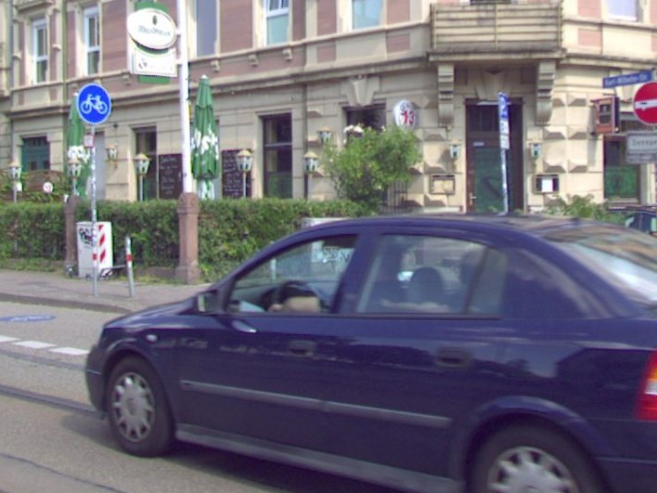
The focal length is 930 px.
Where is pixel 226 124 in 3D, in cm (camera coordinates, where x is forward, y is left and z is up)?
(2373, 264, 306)

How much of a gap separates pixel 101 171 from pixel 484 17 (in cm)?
1399

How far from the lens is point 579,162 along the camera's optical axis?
19304 mm

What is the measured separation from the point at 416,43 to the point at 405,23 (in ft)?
1.69

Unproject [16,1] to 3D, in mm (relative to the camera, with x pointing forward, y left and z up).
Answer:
(29490, 10137, 7744)

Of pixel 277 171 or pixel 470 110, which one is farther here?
pixel 277 171

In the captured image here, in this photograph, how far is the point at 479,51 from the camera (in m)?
18.3

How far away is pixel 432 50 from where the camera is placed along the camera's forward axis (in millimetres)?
18328

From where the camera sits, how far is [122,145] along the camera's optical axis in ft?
87.7

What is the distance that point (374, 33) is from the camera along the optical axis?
2026 centimetres

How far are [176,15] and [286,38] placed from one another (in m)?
6.23

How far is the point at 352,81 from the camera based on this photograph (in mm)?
20514

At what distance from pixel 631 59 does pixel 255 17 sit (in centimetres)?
908

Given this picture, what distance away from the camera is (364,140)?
19201 millimetres

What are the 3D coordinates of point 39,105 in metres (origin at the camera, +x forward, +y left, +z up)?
(29.08, 9.19, 4.37)

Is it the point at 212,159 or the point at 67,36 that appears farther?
the point at 67,36

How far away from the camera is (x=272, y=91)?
22.5 meters

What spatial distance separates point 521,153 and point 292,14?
258 inches

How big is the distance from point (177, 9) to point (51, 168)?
556 inches

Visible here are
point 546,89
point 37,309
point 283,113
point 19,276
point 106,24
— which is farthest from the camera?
point 106,24

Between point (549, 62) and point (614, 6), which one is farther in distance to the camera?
point (614, 6)

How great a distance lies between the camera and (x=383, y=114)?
70.6 feet

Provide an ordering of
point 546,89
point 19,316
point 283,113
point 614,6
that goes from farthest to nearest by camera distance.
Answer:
point 283,113
point 614,6
point 546,89
point 19,316
